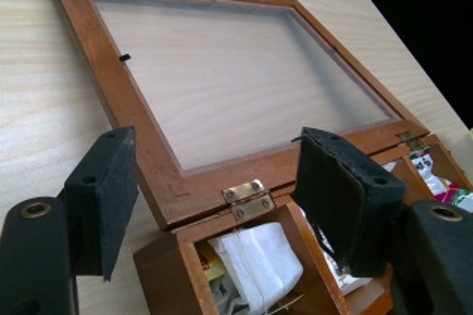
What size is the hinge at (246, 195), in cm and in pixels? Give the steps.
True span: about 1.6 cm
Opposite edges: (241, 184), (256, 216)
Span in pixels = sqrt((256 - 241)^2 + (216 - 184)^2) = 35 px
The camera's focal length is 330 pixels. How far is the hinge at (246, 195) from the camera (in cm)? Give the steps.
Depth = focal length * true span / span in pixels = 330 * 1.6 / 35 = 15.1 cm
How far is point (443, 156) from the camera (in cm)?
26.0
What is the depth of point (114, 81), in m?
0.17
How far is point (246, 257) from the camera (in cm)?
13.8
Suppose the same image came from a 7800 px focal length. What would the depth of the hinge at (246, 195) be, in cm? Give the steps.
Depth = focal length * true span / span in pixels = 7800 * 1.6 / 35 = 356.6 cm
